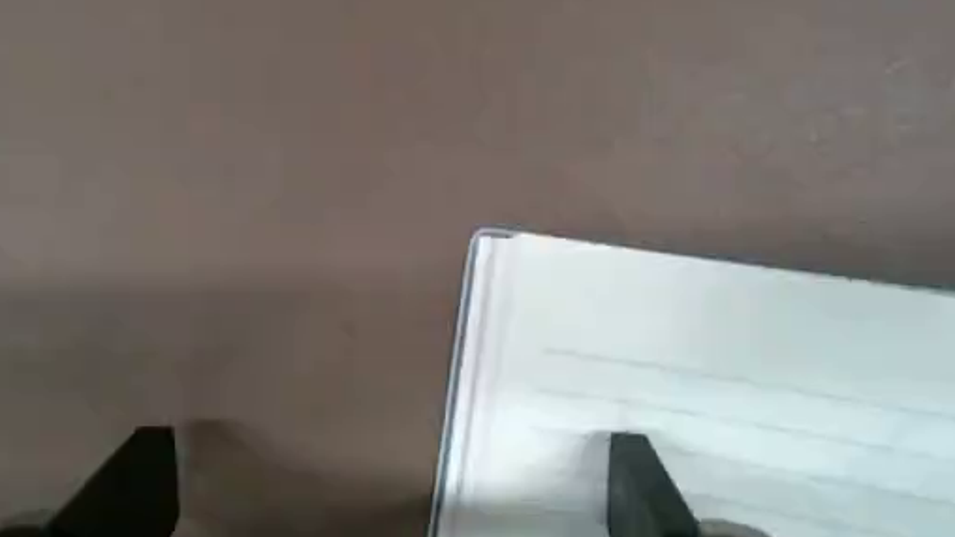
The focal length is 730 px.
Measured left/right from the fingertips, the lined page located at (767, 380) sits 0.074 m to the right.
